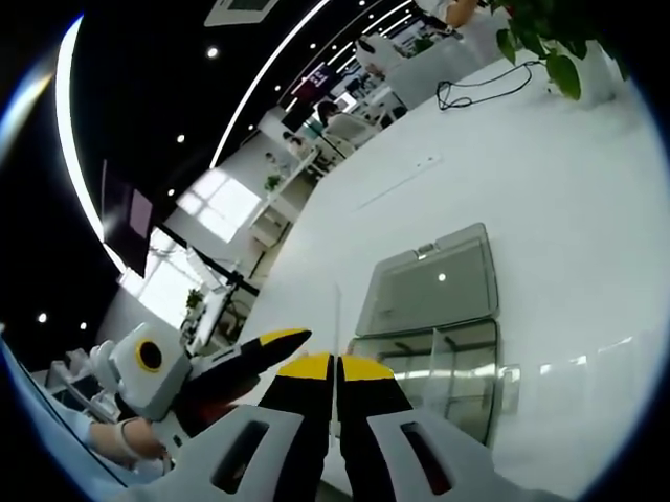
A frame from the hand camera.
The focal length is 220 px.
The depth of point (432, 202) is 13.6 in.
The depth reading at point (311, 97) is 84.0 in.
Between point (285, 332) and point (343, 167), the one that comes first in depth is point (285, 332).
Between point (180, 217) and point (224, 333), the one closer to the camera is point (224, 333).
